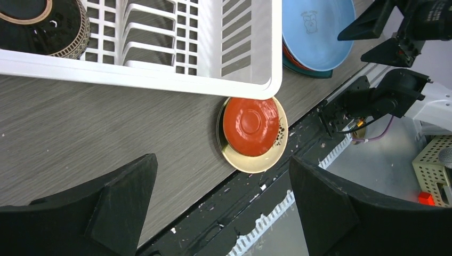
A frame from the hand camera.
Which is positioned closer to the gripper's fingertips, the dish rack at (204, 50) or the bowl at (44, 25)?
The bowl
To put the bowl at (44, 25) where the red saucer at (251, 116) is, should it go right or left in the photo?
Right
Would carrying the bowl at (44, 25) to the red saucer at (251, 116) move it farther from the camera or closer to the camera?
Farther
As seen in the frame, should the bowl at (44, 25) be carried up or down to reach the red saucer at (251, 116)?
Down
